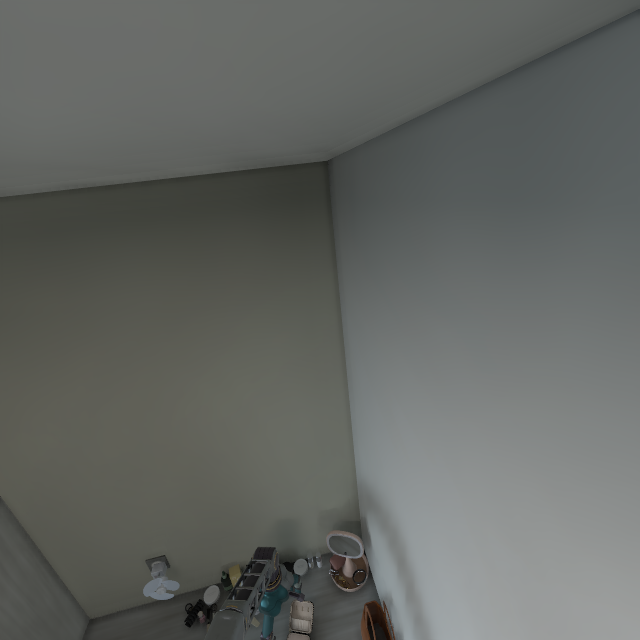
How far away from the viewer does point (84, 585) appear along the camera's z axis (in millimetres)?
1371

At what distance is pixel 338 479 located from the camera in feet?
4.68

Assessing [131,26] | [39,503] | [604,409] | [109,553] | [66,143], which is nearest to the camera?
[131,26]

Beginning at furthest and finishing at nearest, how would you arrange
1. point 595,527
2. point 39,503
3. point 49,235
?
point 39,503 → point 49,235 → point 595,527

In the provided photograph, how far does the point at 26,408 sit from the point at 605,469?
4.739ft

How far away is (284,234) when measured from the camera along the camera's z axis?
987 millimetres

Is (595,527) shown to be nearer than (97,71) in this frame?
No

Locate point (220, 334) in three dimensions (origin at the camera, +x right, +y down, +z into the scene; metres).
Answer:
(-0.340, 0.050, 1.067)

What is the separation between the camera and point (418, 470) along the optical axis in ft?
2.09

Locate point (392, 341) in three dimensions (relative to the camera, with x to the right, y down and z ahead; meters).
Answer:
(0.152, 0.045, 0.654)

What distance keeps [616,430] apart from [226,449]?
125.7 cm

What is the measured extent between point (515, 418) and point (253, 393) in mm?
979

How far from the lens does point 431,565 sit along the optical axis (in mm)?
660

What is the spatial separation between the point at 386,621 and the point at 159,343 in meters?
1.34

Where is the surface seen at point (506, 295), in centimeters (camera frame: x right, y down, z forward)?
(18.5, -2.4, 31.0)

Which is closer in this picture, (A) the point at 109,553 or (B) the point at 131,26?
(B) the point at 131,26

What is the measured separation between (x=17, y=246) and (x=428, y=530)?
125.6 centimetres

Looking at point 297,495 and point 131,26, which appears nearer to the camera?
point 131,26

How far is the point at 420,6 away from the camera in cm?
14.3

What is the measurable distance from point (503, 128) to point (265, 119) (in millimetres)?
228

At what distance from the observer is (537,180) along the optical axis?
0.25 metres

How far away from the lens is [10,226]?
845 millimetres

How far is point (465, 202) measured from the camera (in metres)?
0.35
